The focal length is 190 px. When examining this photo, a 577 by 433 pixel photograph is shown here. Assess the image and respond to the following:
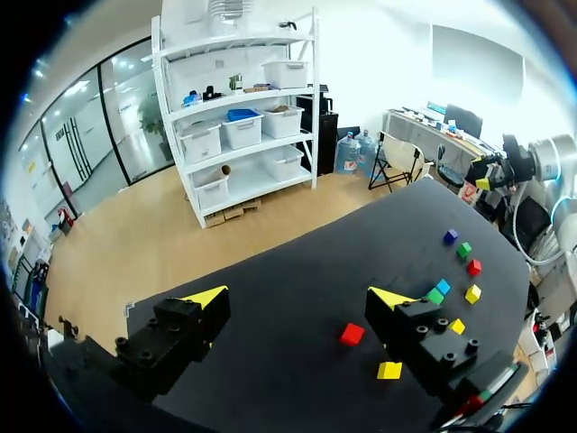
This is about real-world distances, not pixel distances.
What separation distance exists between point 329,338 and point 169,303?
29.6cm

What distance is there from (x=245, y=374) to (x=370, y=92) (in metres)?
2.71

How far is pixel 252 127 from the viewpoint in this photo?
1.21 m

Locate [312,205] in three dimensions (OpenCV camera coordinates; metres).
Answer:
(0.137, -0.135, 1.675)

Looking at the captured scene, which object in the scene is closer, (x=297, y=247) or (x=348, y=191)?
(x=297, y=247)

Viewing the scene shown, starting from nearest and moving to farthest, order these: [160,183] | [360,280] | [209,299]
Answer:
[209,299] → [360,280] → [160,183]

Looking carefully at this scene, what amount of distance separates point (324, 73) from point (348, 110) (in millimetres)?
573

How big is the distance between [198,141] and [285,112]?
66.1cm

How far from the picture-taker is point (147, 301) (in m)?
0.31

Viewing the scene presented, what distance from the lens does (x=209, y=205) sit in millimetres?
1440

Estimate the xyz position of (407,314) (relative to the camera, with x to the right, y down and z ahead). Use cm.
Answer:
(4.6, 3.9, 6.3)

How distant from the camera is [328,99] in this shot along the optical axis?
1611 mm

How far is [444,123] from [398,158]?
3.654 feet

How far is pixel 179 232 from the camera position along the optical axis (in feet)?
4.73

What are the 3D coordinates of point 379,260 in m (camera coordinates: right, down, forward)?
(0.189, 0.091, 0.401)

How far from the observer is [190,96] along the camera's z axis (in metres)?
1.01

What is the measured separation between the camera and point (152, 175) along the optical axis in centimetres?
226.0

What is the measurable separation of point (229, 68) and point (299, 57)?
0.63m

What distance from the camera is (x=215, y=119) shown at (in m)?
1.27

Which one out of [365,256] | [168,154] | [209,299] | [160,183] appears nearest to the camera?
[209,299]

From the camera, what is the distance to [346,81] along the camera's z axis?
1.69m

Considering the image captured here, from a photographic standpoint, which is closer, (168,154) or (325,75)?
(325,75)

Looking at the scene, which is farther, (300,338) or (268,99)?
(268,99)
